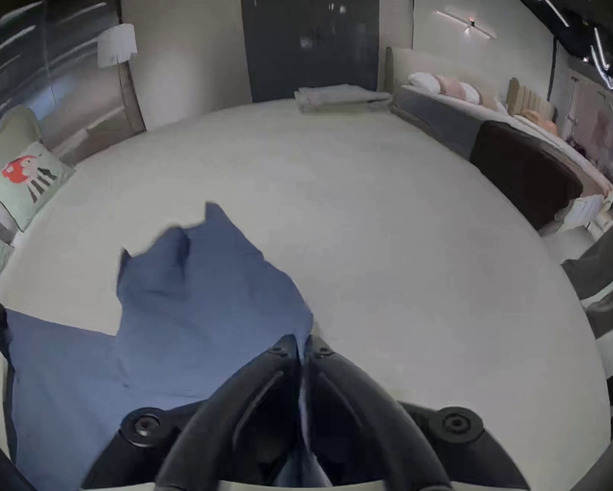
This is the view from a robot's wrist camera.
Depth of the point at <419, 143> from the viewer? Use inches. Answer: 16.6
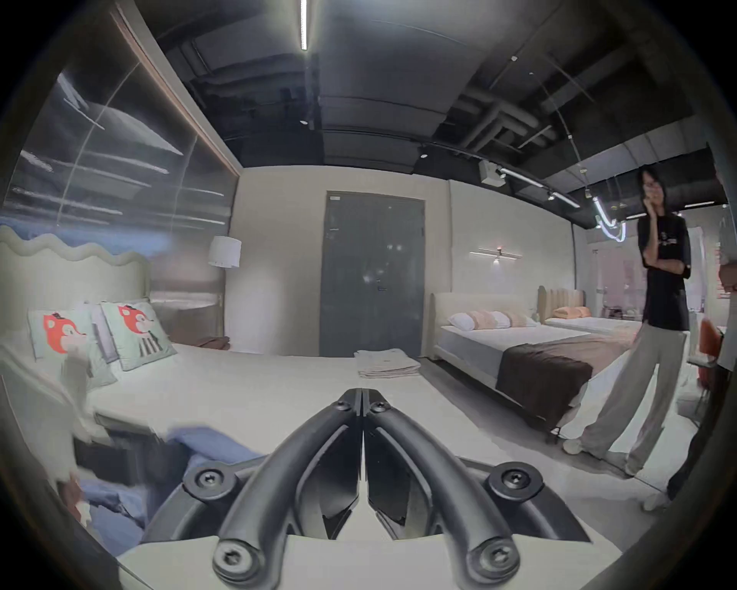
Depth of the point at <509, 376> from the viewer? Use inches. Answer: 54.3
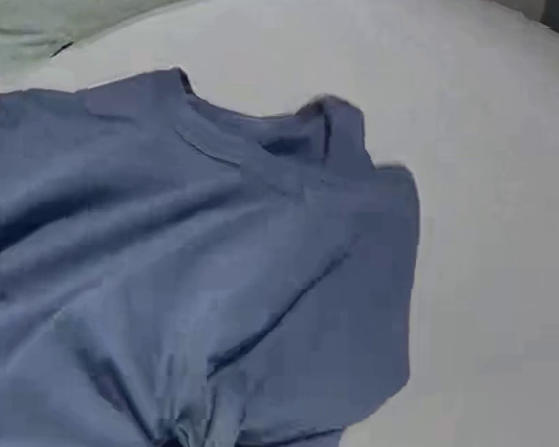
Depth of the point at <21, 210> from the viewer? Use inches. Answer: 6.3
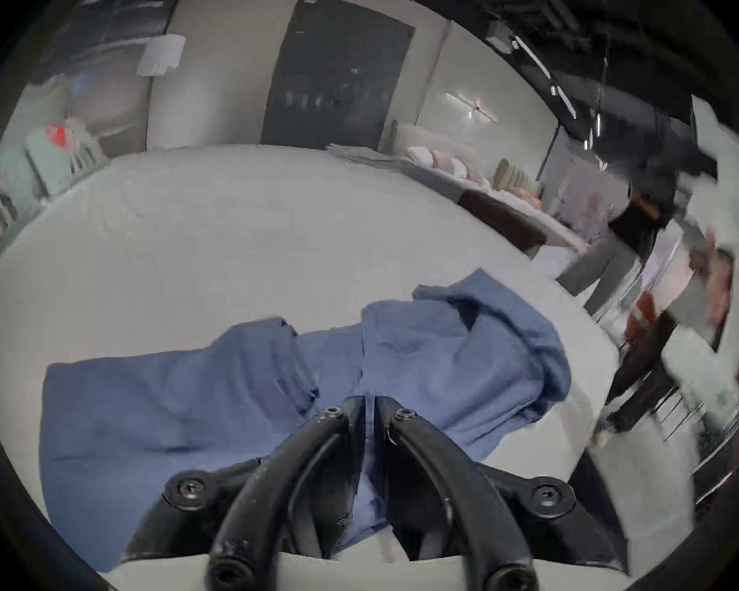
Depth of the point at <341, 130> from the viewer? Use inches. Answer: 93.1
